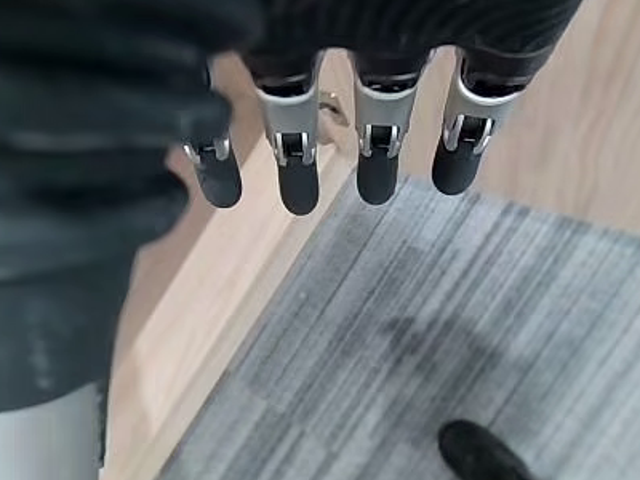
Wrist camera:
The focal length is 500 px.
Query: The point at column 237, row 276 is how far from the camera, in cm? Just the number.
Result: 62.8
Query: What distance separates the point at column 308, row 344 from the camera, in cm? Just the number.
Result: 65.0
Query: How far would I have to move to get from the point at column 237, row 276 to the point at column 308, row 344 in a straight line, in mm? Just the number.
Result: 130
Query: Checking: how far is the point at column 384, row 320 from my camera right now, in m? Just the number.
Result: 0.635
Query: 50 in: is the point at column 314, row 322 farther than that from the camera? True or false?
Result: false
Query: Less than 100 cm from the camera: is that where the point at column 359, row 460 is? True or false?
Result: true
